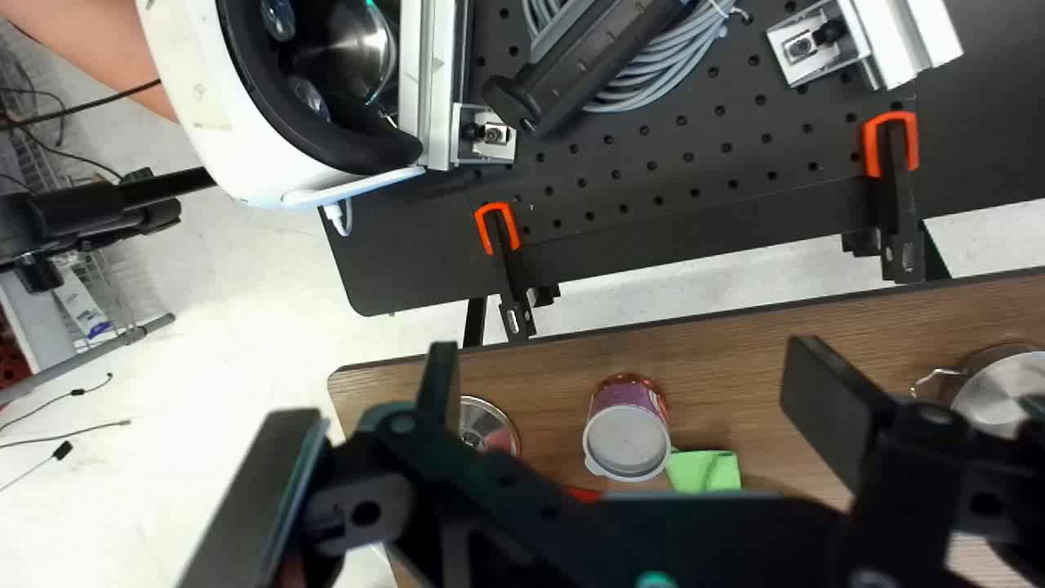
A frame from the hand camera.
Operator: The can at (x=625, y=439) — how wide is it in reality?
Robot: Best guess: 6.1 centimeters.
